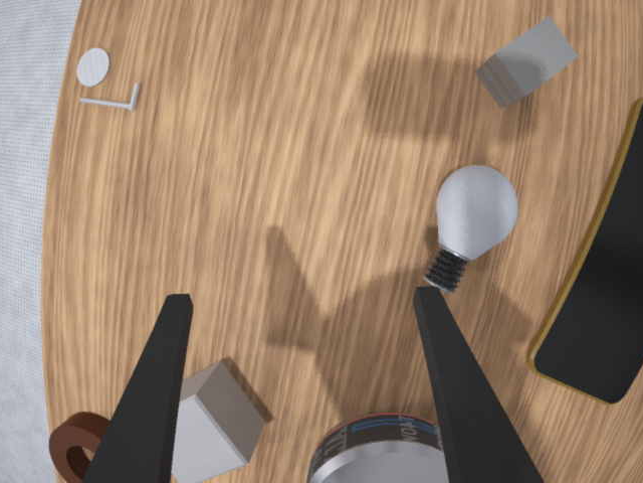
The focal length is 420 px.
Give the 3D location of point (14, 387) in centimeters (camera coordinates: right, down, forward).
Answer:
(-102.5, 49.3, 110.2)

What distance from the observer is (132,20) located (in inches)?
7.57

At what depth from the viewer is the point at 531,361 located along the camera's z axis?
193 mm

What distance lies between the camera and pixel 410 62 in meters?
0.186

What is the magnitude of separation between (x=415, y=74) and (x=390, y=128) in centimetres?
2.9

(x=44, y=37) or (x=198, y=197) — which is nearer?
(x=198, y=197)

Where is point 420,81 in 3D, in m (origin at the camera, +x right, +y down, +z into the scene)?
(0.047, -0.075, 0.187)

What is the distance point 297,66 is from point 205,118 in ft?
0.169

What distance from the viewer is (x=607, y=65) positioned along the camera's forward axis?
177 mm

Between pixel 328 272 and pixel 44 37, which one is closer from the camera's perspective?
pixel 328 272

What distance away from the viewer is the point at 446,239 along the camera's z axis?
17.2cm

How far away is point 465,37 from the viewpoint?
182 millimetres

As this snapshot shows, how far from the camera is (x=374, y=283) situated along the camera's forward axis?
0.201 meters

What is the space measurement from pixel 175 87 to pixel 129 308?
12.0cm

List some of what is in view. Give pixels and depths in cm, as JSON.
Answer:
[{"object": "coin", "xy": [93, 67], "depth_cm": 19.5}, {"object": "hex key", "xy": [113, 103], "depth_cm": 19.6}, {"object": "block", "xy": [525, 62], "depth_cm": 15.2}, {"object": "phone", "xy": [629, 259], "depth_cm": 18.1}, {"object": "bulb", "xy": [470, 221], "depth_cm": 16.1}, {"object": "cube", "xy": [213, 427], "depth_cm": 17.2}]

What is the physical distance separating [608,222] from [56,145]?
299 mm

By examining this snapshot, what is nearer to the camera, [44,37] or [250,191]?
[250,191]

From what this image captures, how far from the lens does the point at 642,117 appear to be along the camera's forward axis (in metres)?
0.171
